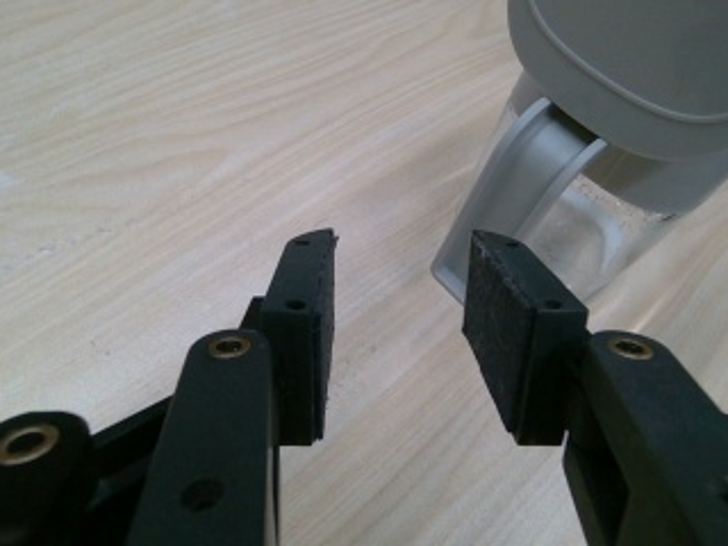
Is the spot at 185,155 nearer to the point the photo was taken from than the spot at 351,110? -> Yes.
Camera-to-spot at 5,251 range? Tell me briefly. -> Its depth is about 0.183 m.
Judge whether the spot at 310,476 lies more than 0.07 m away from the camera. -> Yes.
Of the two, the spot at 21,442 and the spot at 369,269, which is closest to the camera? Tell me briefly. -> That would be the spot at 21,442.
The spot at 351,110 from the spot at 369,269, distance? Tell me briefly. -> It comes to 0.103 m.
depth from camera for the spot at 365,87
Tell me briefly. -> Estimated at 0.277 m.
